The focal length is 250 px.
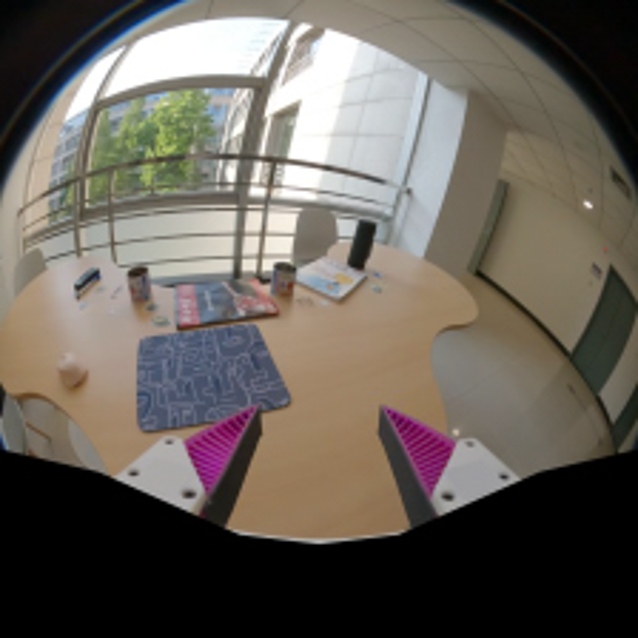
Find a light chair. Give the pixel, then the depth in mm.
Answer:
(311,232), 1673 mm

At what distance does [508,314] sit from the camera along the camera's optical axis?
331.6 centimetres

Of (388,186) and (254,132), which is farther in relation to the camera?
(388,186)

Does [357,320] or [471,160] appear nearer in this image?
[357,320]

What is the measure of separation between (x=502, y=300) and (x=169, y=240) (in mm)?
5157

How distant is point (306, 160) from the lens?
167.6 cm

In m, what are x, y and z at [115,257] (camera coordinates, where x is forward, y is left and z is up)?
(1.457, 1.667, 0.493)

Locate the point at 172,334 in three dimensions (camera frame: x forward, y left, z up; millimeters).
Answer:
(512, 346, -39)

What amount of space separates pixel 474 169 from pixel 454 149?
0.39 m

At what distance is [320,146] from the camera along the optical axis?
5.970 ft

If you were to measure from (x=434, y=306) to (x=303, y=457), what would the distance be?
0.80 m

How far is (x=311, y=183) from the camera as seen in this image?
1.87 m

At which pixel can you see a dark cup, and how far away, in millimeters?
[138,283], 541 millimeters

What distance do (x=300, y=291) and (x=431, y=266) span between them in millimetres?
967

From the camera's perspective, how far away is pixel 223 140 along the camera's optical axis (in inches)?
55.48

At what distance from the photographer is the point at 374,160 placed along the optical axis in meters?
2.17

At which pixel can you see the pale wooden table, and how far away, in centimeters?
(337, 365), 55.8 centimeters

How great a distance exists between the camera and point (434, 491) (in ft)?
0.22

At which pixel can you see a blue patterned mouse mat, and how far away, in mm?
[212, 371], 462 mm

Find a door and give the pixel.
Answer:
(608, 328)

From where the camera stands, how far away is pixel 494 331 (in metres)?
2.67

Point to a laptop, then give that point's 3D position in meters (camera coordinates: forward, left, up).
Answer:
(334, 277), at (0.905, -0.056, 0.148)

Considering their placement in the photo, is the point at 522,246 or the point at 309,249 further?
the point at 522,246
